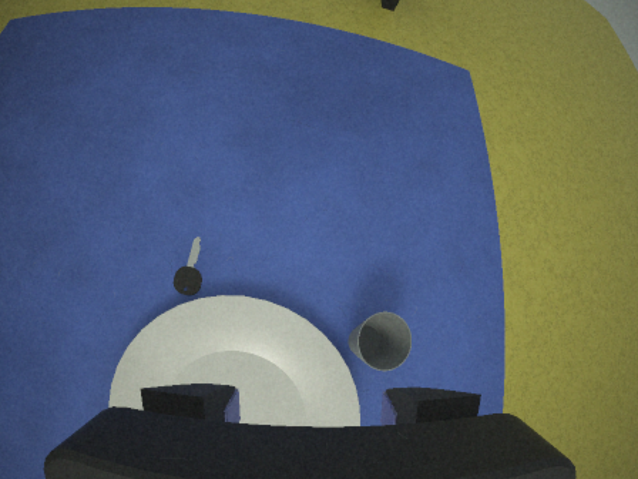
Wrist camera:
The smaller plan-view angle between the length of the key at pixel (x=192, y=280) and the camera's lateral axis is 80 deg.
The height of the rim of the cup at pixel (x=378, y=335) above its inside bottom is 0.049m.
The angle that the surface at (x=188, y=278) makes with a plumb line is 90 deg.
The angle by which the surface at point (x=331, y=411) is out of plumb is 78 deg.
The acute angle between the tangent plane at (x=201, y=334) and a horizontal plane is 14 deg.
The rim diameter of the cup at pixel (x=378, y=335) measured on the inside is 0.050m.
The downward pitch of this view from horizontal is 69 deg.
